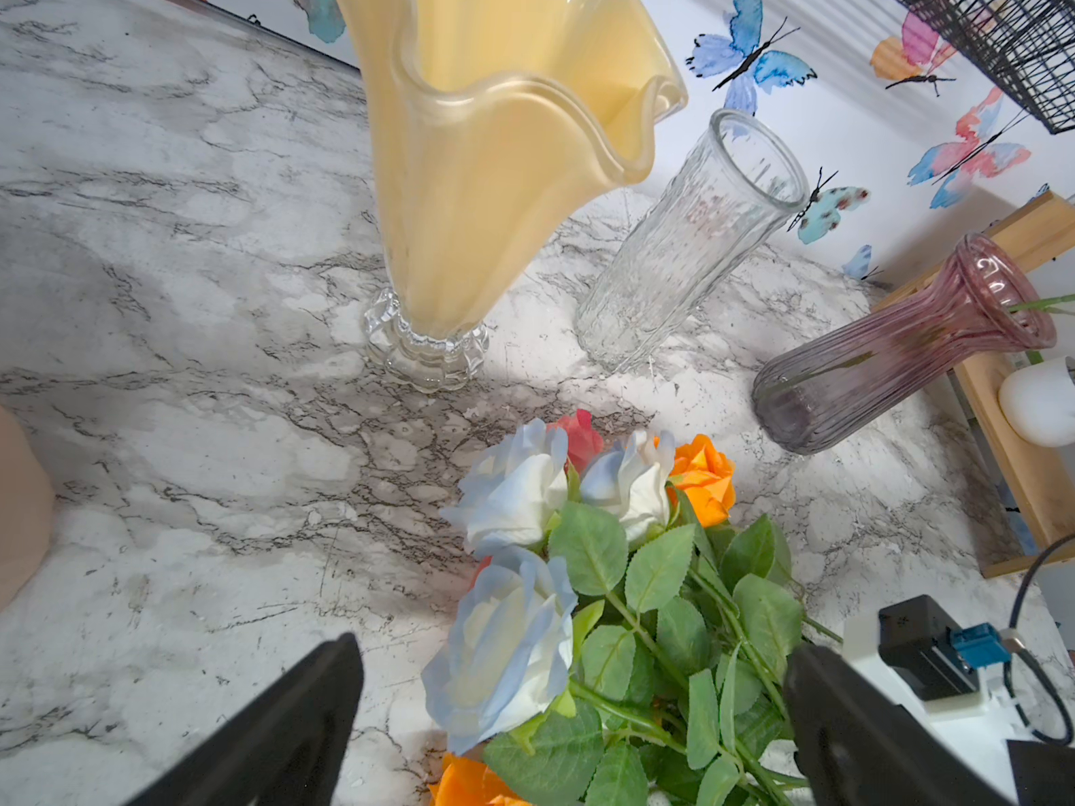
For someone standing in front of the camera and facing it, is the purple vase to their right or left?
A. left
B. right
-> A
To move the view from the pale blue-white rose @ <626, 475> over to the purple vase, should the camera pan right or left?
A. left
B. right
-> B
Imagine walking toward the camera from a point far beyond both objects along its line of sight. Which would you reach first, the pale-blue-white rose @ <494, 677> or the orange rose @ <703, 470>?
A. the orange rose
B. the pale-blue-white rose
-> A
If a scanner read this picture from top to bottom, which of the purple vase or the pale-blue-white rose @ <494, 677> would get scanned last?
A. the purple vase
B. the pale-blue-white rose
-> B
With y measured downward from the top of the image, whose center has the lower y number, the purple vase or the pale-blue-white rose @ <494, 677>?
A. the pale-blue-white rose
B. the purple vase
-> B
If a photographer sorted just the purple vase and the pale blue-white rose @ <626, 475> into near and far layers, would the purple vase go in the background or the foreground?
A. the foreground
B. the background
-> B
